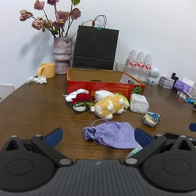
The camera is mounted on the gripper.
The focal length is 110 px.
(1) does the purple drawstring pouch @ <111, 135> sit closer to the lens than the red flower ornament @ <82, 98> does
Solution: Yes.
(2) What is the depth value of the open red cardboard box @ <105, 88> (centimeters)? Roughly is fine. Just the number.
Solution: 43
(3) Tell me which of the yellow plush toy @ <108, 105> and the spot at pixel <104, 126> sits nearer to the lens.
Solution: spot at pixel <104, 126>
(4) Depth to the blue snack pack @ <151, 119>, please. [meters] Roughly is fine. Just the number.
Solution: 0.33
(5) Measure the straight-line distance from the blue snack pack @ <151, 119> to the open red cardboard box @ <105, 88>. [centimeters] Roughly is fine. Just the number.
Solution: 21
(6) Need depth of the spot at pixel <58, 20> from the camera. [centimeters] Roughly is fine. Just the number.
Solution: 47
